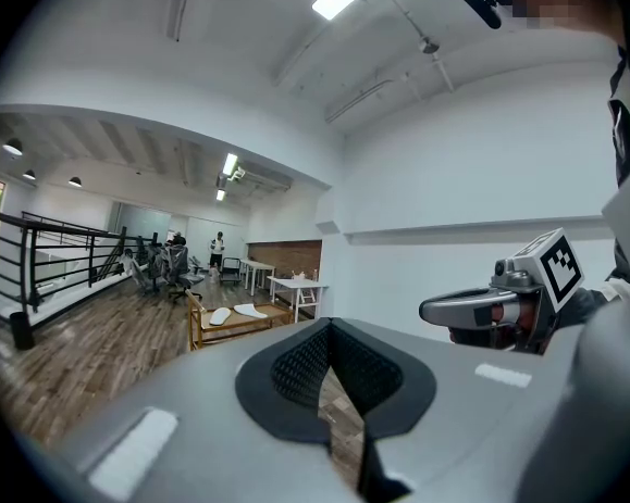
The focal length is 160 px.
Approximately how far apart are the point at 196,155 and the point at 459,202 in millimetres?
5597

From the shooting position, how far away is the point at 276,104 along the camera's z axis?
1.618 meters

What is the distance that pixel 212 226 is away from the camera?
5.546 meters

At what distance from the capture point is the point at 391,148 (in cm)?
163.8

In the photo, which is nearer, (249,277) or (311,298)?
(311,298)

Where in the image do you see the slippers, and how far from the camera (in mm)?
(220, 315), 966 mm

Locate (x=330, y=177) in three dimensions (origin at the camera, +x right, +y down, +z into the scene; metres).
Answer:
(0.204, -1.039, 2.158)

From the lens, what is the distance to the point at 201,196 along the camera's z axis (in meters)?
5.239

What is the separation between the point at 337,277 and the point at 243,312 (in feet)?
4.378

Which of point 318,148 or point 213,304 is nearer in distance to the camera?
point 318,148

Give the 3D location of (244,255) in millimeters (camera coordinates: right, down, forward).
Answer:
(-2768, 190, 6235)

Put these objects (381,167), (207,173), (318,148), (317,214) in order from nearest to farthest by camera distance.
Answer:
(381,167) → (318,148) → (317,214) → (207,173)

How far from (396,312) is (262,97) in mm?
3017

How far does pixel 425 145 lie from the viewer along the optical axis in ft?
4.226

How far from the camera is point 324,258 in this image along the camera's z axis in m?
2.417

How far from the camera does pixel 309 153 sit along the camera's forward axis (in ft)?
6.379

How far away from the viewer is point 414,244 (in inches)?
60.97

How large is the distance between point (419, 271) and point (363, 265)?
28.37 inches
